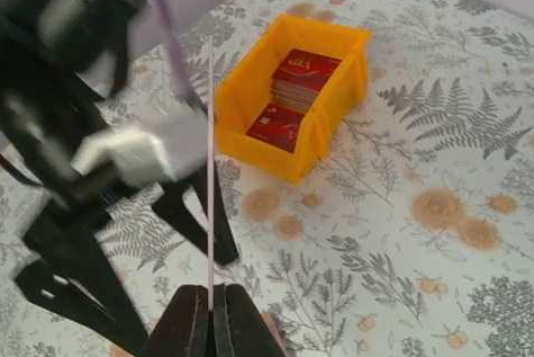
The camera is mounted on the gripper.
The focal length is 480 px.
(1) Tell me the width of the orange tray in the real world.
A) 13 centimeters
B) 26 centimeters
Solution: A)
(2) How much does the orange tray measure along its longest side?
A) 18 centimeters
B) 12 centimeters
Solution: A)
